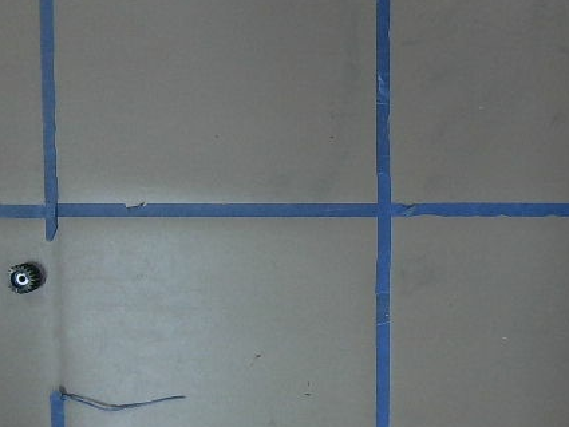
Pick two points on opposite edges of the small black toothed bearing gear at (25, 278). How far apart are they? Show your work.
Real size ≈ 2.4 cm
Opposite edges: (10, 278), (44, 278)
Size in the image = 44 − 10 = 34 px
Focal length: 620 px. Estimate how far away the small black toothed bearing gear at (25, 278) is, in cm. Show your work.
Distance from the camera = focal length × real size ÷ size in the image = 620 × 2.4 ÷ 34 = 43.8 cm
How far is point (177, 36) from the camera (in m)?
0.451
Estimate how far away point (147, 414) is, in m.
0.473
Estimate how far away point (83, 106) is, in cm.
45.5
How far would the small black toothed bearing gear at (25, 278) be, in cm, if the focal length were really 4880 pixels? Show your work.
Distance from the camera = focal length × real size ÷ size in the image = 4880 × 2.4 ÷ 34 = 344.5 cm
